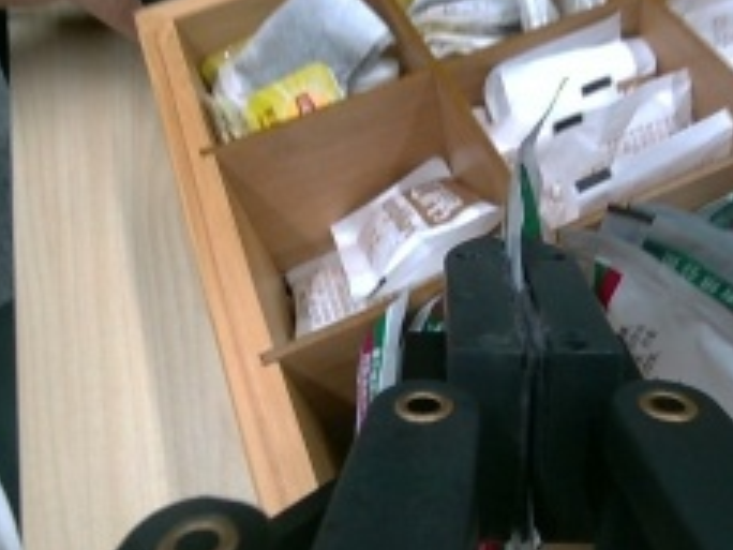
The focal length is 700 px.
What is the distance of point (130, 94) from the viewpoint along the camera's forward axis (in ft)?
1.119

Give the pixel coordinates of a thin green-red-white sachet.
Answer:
(522, 207)

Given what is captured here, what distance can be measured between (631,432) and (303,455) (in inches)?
3.60

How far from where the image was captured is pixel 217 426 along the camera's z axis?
0.237 meters

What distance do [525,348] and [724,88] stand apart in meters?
0.143

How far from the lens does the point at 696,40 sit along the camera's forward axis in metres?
0.189

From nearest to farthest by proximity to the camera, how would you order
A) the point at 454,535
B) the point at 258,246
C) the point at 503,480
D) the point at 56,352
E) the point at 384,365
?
the point at 454,535, the point at 503,480, the point at 384,365, the point at 258,246, the point at 56,352

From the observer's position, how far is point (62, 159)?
12.75 inches

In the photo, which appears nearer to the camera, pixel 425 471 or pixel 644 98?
pixel 425 471

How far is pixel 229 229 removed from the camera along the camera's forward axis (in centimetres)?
18.3

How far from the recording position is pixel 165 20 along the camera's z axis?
0.790 feet

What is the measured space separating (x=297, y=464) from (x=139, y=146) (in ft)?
0.712

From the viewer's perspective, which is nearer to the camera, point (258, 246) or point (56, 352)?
point (258, 246)

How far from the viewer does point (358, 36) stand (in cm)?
22.1

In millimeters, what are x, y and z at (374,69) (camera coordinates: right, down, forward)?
(3, -67, 226)

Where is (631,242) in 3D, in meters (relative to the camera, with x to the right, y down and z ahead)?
(0.061, -0.007, 0.156)

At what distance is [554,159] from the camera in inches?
7.30

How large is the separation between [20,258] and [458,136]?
191 mm
